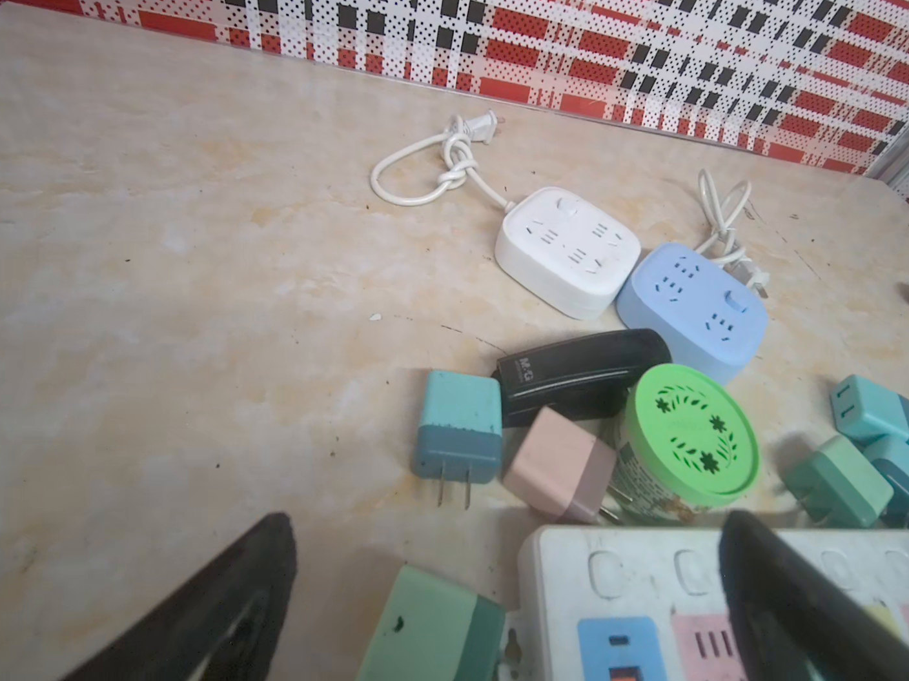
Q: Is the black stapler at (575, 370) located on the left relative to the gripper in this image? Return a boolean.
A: false
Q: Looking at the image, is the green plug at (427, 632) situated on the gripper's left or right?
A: left
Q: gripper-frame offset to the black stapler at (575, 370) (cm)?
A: right 4.0, down 5.4, forward 13.1
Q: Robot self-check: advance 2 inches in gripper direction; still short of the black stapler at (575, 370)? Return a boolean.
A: true
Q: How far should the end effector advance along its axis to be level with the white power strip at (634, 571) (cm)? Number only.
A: 5.4
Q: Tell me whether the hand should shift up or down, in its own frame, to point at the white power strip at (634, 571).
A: down
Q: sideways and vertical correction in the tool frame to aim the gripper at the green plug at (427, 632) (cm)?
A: left 2.8, down 8.6
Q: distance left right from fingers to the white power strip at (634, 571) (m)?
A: right 0.056
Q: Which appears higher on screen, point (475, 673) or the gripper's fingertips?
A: the gripper's fingertips
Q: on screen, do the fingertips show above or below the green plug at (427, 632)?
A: above
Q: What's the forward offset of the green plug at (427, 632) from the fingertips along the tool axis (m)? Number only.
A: 0.028
